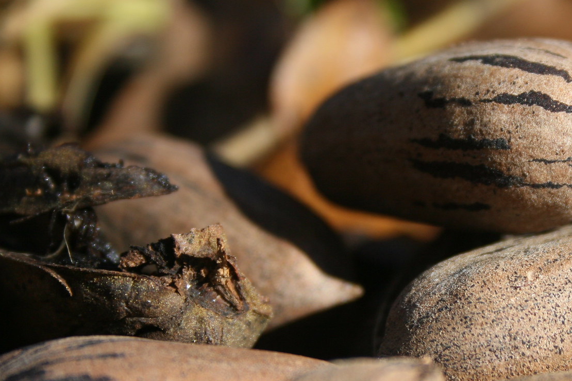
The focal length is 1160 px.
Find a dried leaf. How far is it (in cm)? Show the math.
Pixel: (138, 293)
Edges: (4, 291), (264, 299)
Size in the image = √((264 − 4)² + (299 − 291)²) = 260 px
Actual size ≈ 2.4 cm
Distance = focal length × actual size / size in the image = 1160 × 2.4 / 260 = 10.7 cm
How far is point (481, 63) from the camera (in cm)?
11.2
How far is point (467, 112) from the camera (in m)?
0.110
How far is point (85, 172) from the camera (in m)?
0.113
